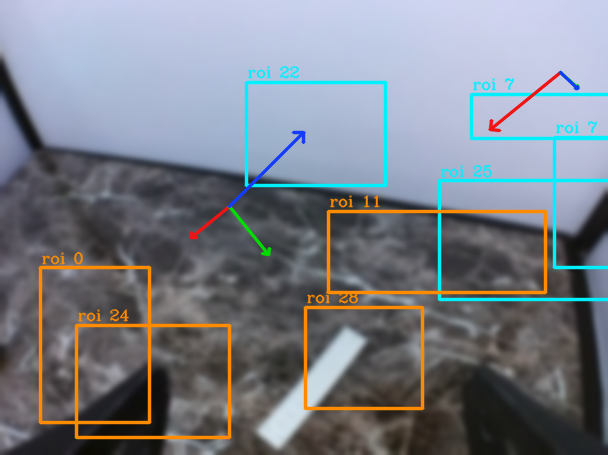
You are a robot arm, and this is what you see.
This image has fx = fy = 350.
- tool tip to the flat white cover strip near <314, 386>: 26.2 centimetres
